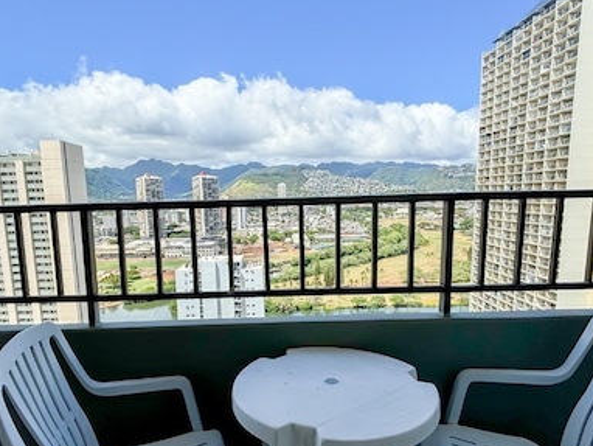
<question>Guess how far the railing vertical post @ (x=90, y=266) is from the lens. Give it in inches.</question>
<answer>57.0 in.</answer>
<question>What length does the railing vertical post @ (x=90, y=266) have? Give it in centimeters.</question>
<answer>It's 36.3 cm long.</answer>
